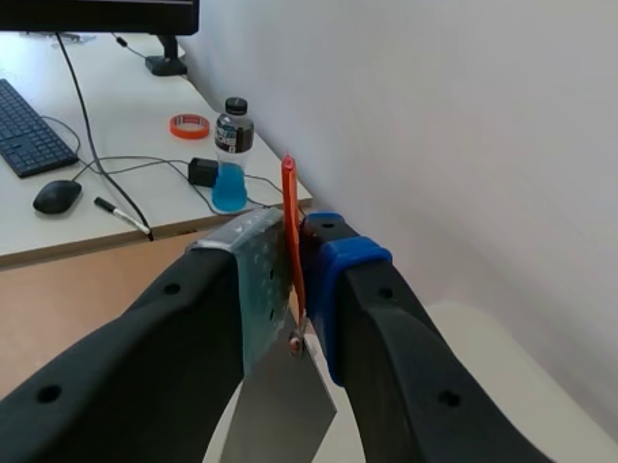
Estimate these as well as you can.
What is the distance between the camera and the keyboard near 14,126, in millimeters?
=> around 1141 mm
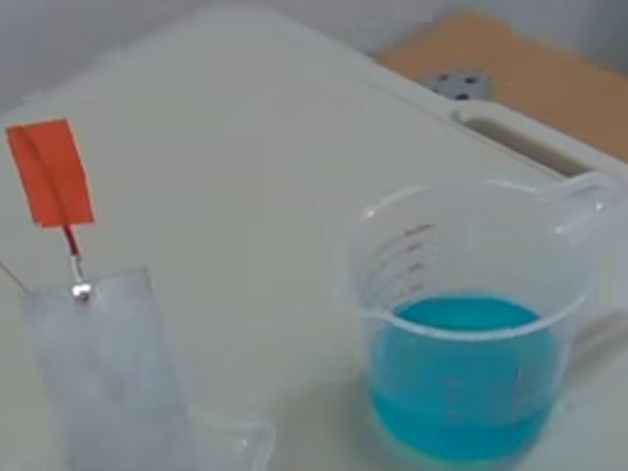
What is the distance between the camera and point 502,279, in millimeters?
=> around 421 mm
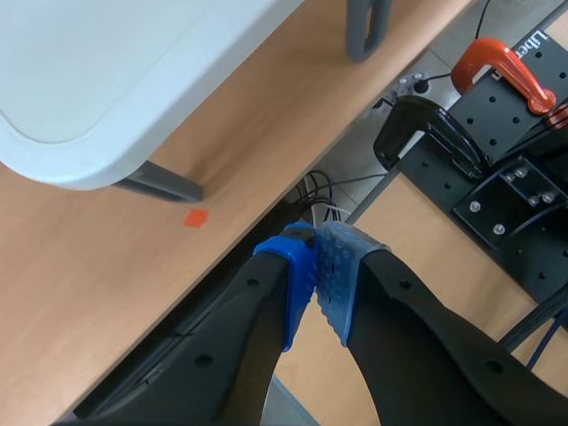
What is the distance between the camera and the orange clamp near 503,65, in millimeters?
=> around 388 mm
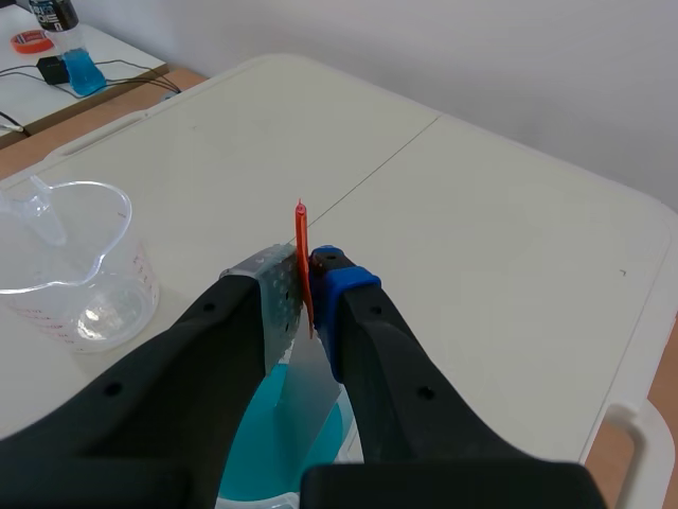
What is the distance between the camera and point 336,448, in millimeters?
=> around 224 mm
